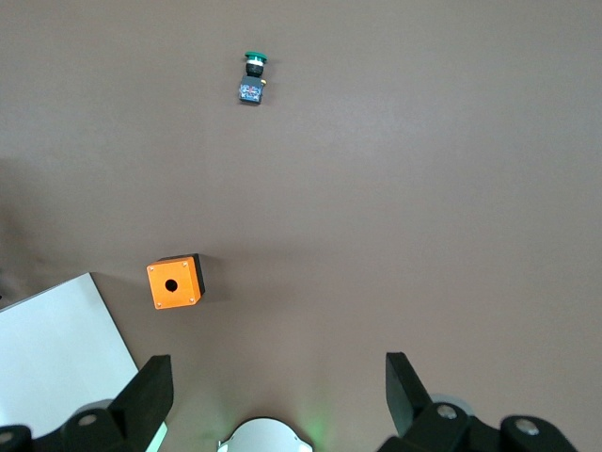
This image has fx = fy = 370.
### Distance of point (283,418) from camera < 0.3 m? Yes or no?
No.

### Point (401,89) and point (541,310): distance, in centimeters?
The 3D distance between point (401,89) and point (541,310) comes to 48.6 cm.

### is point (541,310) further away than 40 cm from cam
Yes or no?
Yes.

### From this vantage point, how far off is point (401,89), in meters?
Measured from the camera, point (401,89) is 0.626 m away.

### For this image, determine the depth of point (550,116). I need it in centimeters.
In this image, the depth of point (550,116) is roughly 62.8 cm.

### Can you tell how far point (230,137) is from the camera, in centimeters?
The z-distance from the camera to point (230,137) is 64.4 cm.

